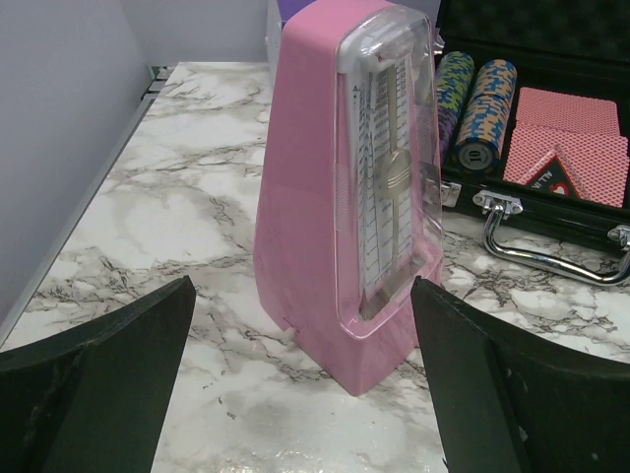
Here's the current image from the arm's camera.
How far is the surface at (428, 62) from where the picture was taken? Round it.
approximately 14 cm
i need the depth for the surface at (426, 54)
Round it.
approximately 14 cm
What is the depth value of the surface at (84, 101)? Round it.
approximately 40 cm
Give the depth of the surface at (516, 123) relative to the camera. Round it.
approximately 36 cm
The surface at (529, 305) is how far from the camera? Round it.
approximately 28 cm
